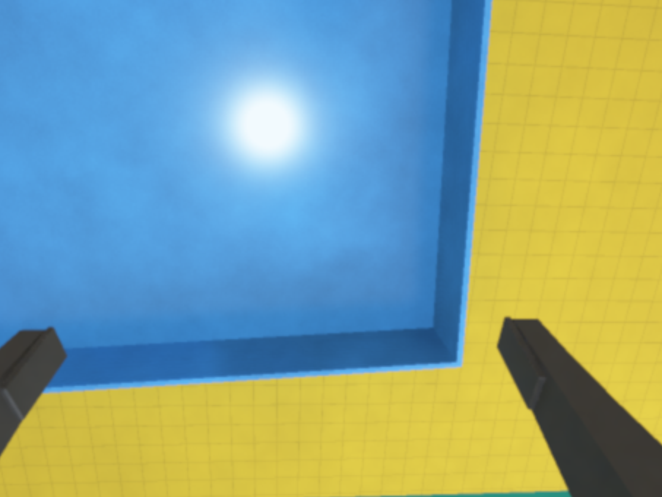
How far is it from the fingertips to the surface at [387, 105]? 157 mm in a straight line.
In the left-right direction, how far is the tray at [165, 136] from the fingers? Looks like 67 mm to the left.
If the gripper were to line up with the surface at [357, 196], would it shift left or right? Right, judging by the image.
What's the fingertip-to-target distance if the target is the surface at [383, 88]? Looks like 158 mm.
